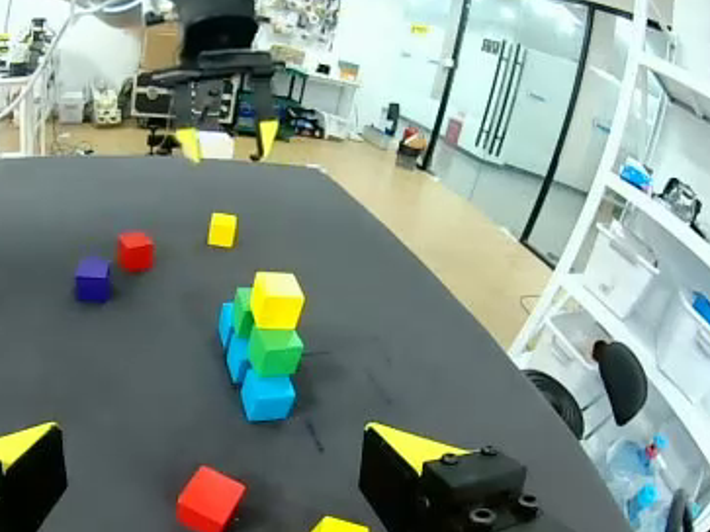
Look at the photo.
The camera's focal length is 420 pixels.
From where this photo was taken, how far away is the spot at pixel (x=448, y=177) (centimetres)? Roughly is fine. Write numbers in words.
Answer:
four hundred forty centimetres
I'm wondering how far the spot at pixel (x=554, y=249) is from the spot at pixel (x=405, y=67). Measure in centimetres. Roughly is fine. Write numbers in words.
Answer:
two hundred eighty-two centimetres
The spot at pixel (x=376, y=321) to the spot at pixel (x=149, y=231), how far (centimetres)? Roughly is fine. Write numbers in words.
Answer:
thirty centimetres
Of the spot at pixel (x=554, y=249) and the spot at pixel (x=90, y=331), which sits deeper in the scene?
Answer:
the spot at pixel (x=554, y=249)
